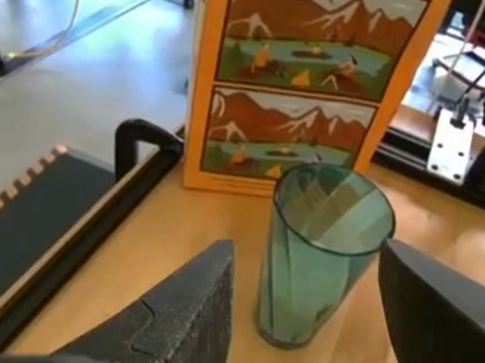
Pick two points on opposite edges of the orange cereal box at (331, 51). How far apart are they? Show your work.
True size ~ 20.5 cm
Edge pixels: (197, 39), (421, 60)
Size in pixels = sqrt((421 - 197)**2 + (60 - 39)**2) = 225 px
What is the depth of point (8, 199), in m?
1.506
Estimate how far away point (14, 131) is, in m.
1.777
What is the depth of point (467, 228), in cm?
59.2
